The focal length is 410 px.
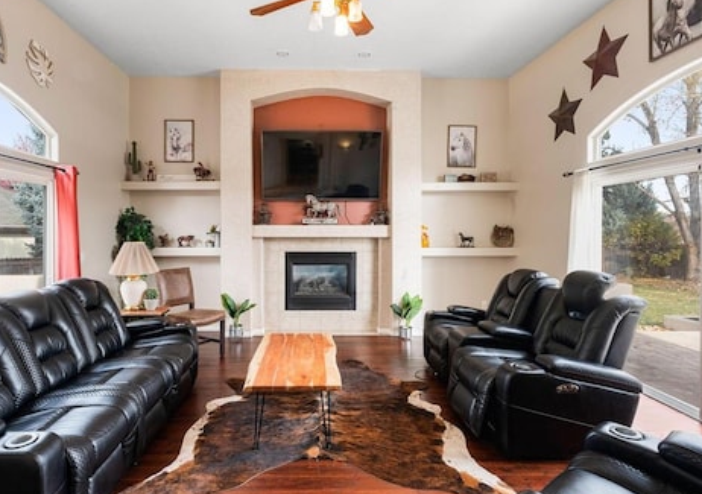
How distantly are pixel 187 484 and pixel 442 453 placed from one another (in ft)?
4.92

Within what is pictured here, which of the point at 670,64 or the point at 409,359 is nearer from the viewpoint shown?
the point at 670,64

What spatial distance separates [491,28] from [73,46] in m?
4.34

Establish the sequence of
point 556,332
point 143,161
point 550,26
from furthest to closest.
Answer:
point 143,161 > point 550,26 > point 556,332

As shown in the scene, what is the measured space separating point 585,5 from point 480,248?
2.89 meters

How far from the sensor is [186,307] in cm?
537

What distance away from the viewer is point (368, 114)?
5743 millimetres

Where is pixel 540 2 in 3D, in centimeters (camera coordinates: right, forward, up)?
(170, 391, 223)

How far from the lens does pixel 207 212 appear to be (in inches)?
215

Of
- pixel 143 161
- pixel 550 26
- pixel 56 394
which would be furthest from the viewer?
pixel 143 161

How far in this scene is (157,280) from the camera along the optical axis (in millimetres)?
4643

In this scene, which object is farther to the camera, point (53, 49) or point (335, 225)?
point (335, 225)

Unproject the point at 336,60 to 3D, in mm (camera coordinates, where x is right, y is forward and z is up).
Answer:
(-203, 4979, 2279)

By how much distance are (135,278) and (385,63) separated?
3892mm

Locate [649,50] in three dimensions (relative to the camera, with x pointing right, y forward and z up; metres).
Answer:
(2.42, 3.61, 1.61)

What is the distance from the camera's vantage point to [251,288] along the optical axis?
5262 mm

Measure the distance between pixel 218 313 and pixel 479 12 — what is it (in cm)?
404

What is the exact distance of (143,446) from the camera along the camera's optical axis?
223cm

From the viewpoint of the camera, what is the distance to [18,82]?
126 inches

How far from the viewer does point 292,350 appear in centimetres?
305

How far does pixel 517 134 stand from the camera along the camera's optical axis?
5.71m

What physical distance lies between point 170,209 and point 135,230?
2.11ft

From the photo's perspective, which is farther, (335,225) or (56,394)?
(335,225)
